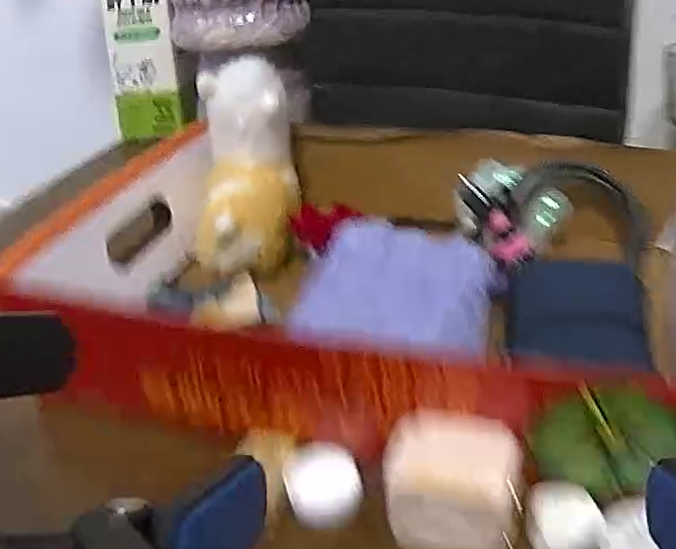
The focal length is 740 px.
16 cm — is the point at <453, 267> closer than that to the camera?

No.

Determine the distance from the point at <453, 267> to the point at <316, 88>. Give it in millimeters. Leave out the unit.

281

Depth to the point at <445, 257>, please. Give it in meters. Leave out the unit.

0.382

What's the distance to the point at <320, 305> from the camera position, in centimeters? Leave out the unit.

36.6

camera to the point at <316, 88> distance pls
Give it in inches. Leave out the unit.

23.6

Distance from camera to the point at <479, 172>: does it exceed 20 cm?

Yes.

